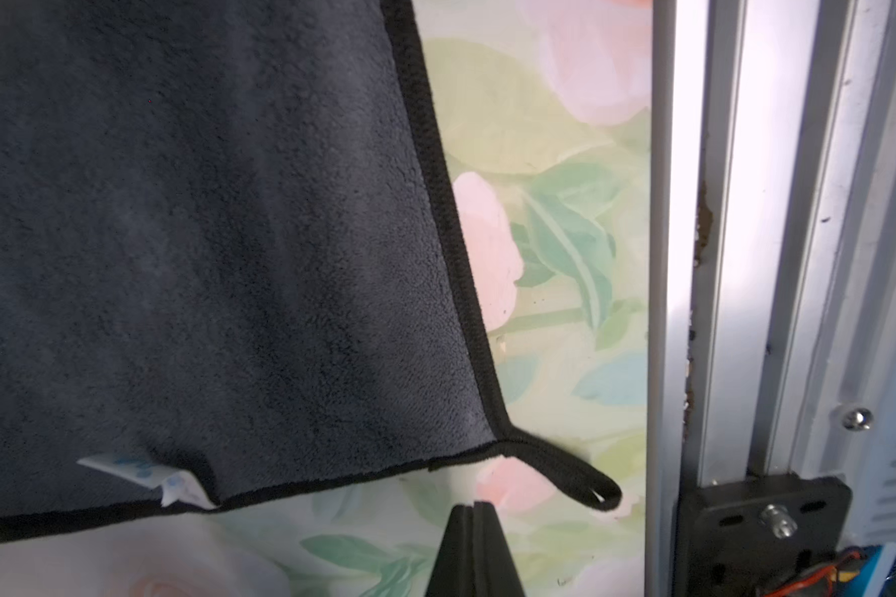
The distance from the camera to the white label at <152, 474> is 5 in.
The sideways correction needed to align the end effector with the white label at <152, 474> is 5 in to the left.
